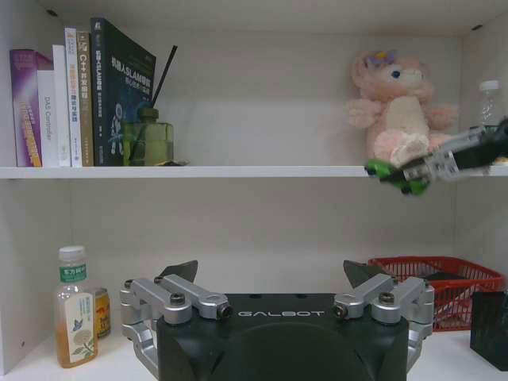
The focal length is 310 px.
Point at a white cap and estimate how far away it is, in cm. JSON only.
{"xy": [69, 253], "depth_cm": 54.1}
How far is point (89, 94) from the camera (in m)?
0.546
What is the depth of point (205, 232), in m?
0.771
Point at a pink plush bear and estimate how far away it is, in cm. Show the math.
Pixel: (395, 111)
Endpoints: (363, 128), (425, 80)
Size in pixels = √((425 - 363)² + (128 - 80)²) = 78 px
True size ≈ 17.1 cm
Distance = focal length · true size / size in pixels = 310 · 17.1 / 78 = 68.0 cm
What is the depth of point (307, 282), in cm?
79.9
